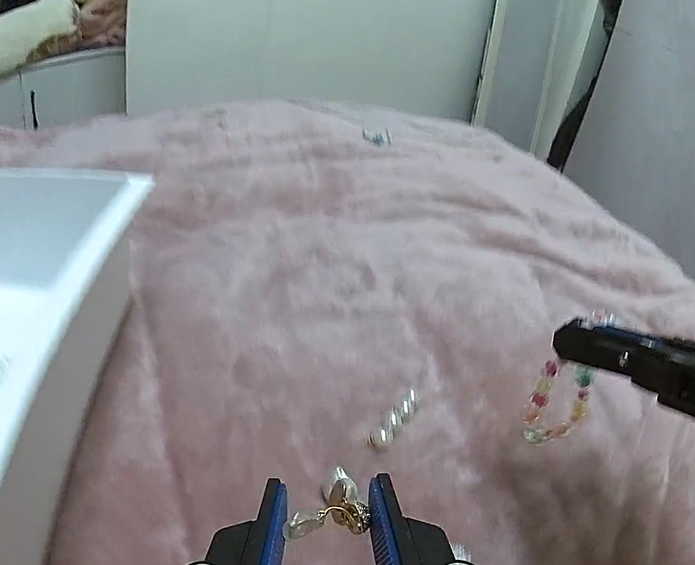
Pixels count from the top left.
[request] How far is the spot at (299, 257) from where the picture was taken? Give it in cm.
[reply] 39.5 cm
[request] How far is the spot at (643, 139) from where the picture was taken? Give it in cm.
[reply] 147.9 cm
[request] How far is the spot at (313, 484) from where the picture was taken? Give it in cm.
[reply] 22.4 cm
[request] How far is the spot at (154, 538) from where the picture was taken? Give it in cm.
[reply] 17.6 cm
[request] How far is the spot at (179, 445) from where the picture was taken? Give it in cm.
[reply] 22.4 cm
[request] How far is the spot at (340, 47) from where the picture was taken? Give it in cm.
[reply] 127.9 cm
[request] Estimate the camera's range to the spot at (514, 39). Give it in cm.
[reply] 150.8 cm
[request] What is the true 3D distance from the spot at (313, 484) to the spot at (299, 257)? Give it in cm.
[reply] 21.7 cm
